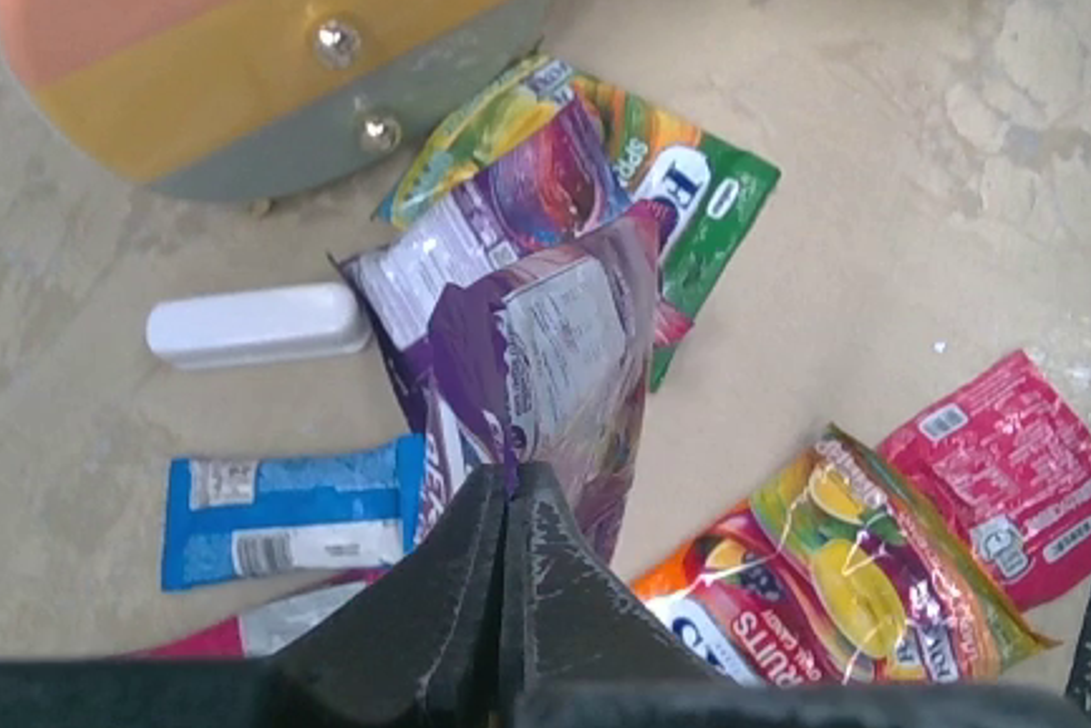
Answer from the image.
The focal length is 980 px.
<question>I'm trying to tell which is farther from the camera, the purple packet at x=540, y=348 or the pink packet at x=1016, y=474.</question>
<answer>the pink packet</answer>
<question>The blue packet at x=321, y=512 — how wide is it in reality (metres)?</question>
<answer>0.05 metres</answer>
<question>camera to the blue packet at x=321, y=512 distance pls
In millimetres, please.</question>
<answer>453 millimetres</answer>
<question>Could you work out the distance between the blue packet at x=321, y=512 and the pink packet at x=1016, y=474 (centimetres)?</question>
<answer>32 centimetres</answer>
